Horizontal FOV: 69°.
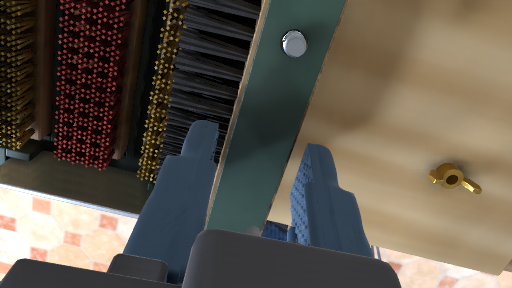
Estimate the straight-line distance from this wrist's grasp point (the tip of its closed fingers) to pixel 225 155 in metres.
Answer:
0.016

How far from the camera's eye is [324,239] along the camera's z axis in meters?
0.105

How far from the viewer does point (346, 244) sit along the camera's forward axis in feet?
0.341

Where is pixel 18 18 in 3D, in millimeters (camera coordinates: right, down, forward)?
(-125, -66, 196)

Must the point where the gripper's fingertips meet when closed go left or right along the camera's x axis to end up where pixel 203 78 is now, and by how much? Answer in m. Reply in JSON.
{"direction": "left", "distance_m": 0.023}

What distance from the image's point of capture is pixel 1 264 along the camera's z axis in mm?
1530

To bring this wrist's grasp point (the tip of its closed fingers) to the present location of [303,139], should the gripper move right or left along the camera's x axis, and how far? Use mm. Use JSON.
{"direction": "right", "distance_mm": 35}

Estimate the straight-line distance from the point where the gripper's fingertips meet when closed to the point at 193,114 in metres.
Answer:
0.038

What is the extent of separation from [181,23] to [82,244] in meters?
1.508

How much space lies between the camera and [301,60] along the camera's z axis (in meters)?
0.142

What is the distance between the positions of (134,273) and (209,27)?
0.325 feet

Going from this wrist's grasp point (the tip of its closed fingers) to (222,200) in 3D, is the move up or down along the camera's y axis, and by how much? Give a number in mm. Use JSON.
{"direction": "down", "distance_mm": 19}

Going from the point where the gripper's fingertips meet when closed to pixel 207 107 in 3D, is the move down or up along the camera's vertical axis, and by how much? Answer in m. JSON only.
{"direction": "up", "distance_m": 0.023}

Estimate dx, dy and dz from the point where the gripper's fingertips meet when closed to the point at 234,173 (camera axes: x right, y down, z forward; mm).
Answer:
(-10, 6, 7)

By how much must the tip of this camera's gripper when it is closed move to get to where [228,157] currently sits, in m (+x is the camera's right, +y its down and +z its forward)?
(-0.012, -0.001, 0.003)

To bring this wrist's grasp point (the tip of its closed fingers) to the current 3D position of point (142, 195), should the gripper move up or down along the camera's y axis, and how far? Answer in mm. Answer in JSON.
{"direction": "down", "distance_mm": 28}

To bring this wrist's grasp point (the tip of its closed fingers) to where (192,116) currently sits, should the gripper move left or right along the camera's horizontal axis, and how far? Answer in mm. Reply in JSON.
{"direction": "left", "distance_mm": 28}

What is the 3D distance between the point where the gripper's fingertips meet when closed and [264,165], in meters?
0.006

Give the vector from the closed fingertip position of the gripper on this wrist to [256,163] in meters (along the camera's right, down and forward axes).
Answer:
(0.000, 0.002, 0.004)

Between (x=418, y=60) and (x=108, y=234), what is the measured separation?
1440mm
